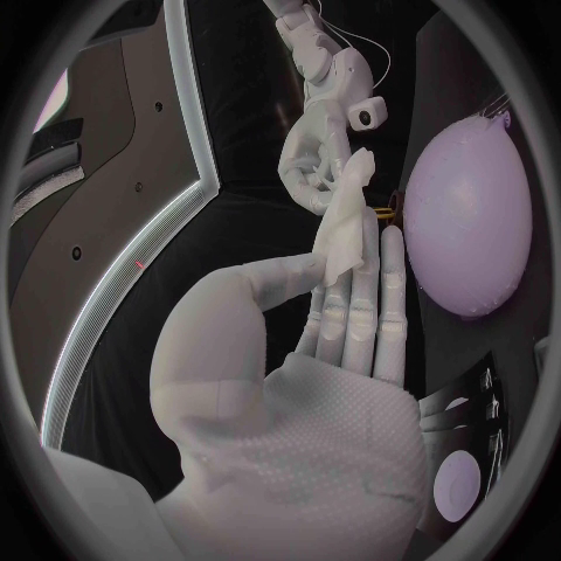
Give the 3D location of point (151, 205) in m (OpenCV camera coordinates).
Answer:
(-1.002, -0.468, 0.909)

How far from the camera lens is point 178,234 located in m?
1.201

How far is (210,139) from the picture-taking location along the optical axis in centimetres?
121.6

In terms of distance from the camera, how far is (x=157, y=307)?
78.2cm

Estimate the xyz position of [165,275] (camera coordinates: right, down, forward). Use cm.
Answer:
(-82.0, -3.5, 92.9)

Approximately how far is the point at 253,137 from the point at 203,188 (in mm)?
636

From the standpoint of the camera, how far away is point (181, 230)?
1.223 meters

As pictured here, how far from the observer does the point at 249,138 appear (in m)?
1.108

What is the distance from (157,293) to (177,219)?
0.622 metres

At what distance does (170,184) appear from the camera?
39.83 inches

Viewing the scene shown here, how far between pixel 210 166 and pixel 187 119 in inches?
17.76

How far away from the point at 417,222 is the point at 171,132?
1.560 metres

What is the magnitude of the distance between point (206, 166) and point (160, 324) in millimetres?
1239

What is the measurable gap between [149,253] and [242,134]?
3.624ft

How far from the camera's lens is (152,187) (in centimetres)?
87.6

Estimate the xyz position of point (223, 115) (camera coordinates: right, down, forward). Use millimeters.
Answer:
(-520, -1181, 1048)

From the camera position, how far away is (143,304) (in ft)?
2.659

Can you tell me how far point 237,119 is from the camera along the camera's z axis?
103.7cm
